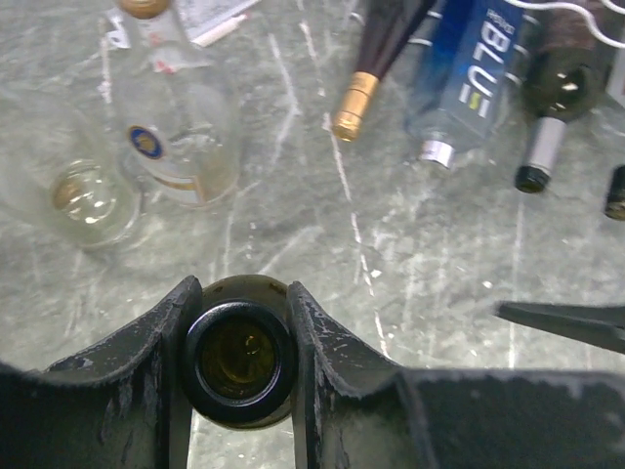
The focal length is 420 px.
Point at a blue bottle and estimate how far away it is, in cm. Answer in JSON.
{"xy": [462, 83], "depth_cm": 37.3}
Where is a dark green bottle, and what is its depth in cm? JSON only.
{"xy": [568, 72], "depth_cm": 39.5}
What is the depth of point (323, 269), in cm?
41.1
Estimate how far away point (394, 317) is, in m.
0.40
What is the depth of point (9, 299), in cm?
39.2
